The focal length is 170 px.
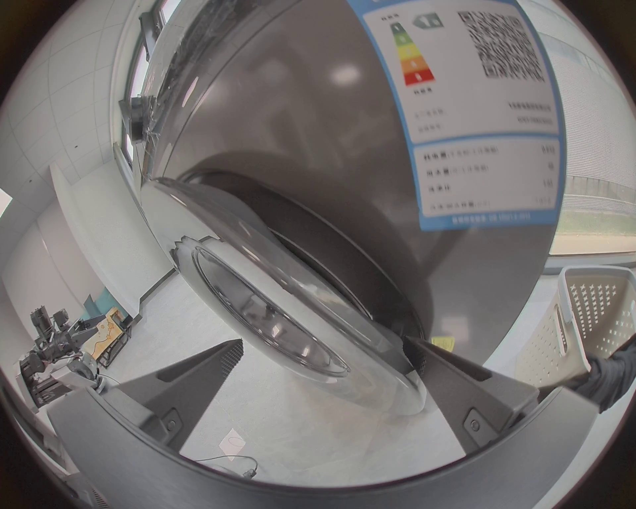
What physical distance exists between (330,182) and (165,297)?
9.923 ft

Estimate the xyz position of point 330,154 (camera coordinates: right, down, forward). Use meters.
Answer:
(0.005, -0.043, 0.068)

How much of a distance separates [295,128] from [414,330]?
0.490 feet

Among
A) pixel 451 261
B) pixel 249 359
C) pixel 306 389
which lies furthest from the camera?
pixel 249 359

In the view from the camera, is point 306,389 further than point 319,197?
Yes

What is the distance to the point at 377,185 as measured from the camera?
6.7 cm

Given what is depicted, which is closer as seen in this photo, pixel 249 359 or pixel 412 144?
pixel 412 144

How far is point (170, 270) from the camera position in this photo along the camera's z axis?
2.608 metres

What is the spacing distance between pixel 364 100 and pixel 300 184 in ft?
0.160

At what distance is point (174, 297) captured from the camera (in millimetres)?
1798

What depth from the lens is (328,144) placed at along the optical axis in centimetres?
6.5

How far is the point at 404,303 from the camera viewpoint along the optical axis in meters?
0.103

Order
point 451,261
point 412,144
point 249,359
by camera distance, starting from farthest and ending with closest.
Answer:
point 249,359
point 451,261
point 412,144

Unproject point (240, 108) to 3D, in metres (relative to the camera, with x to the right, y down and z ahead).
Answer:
(-0.040, -0.075, 0.067)

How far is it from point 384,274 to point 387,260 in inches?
0.42

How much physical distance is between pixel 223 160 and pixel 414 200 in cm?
11.6

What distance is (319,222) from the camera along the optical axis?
95 millimetres

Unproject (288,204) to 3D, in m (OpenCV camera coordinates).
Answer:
(-0.017, -0.029, 0.097)

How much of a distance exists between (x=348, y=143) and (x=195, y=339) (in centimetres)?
145.9

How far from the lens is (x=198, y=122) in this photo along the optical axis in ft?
0.269

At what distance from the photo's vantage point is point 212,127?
81 millimetres

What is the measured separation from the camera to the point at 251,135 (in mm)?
76
